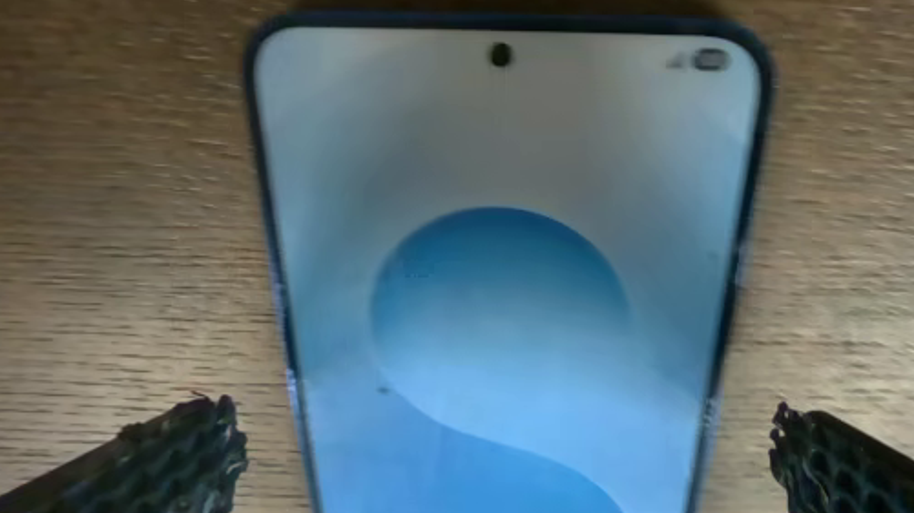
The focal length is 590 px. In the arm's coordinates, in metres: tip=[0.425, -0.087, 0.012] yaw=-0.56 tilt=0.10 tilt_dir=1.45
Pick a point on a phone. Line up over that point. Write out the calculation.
Phone: at (509, 156)
Spot straight below the gripper: (517, 398)
Gap right in the image ≈ -0.001 m
Gap up in the image ≈ 0.044 m
Image right, in the arm's axes = (cos(yaw), sin(yaw)) = (cos(-0.56), sin(-0.56)) = (0.847, -0.531)
Image up, in the arm's axes = (-sin(yaw), cos(yaw)) = (0.531, 0.847)
Move = gap right · image right + gap up · image up = -0.001 · (0.847, -0.531) + 0.044 · (0.531, 0.847) = (0.023, 0.038) m
New position = tip + move = (0.425, -0.087) + (0.023, 0.038) = (0.448, -0.049) m
Length of the move = √(0.023² + 0.038²) = 0.044 m
Lined up already (within 0.02 m)? 0.044 ≥ 0.02, so no
